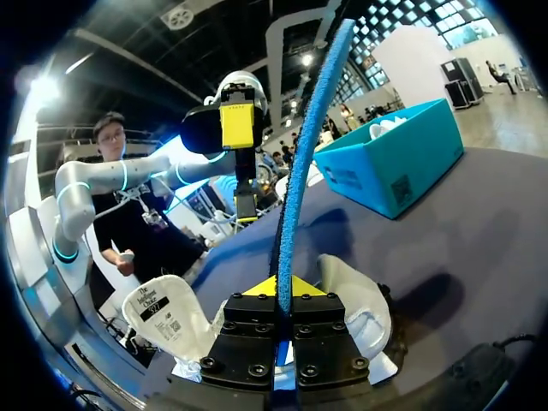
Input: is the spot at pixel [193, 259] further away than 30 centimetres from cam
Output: yes
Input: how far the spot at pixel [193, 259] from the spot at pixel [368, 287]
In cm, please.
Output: 94.4 centimetres
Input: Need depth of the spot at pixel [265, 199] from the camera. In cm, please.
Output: 275.0 centimetres
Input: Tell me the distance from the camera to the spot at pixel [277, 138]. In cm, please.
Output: 629.3 centimetres
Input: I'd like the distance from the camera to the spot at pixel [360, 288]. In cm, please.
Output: 9.8 centimetres
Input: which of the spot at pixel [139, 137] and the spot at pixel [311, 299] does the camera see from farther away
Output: the spot at pixel [139, 137]
